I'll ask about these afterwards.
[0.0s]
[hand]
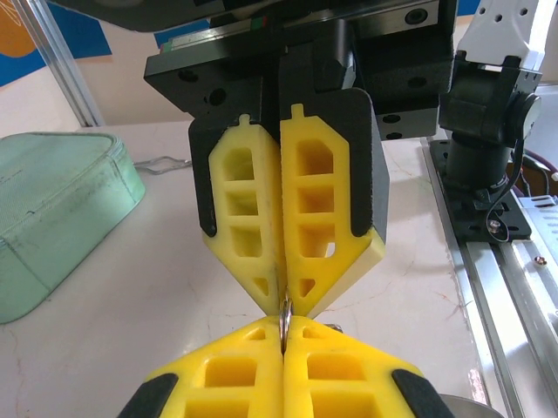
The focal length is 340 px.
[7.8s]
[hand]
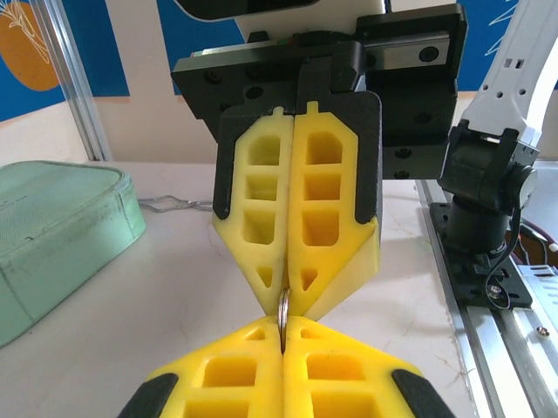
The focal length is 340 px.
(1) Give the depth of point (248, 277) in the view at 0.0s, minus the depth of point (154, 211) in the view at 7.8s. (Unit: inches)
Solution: -17.6
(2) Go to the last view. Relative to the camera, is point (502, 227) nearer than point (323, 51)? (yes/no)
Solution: No
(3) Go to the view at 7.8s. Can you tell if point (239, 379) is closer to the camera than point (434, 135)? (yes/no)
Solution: Yes
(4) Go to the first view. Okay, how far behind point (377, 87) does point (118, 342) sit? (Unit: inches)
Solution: 7.7
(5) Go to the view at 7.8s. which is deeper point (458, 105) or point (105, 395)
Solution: point (458, 105)
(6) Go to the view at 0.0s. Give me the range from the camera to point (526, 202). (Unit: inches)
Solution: 15.1
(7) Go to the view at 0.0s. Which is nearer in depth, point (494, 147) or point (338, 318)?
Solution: point (338, 318)
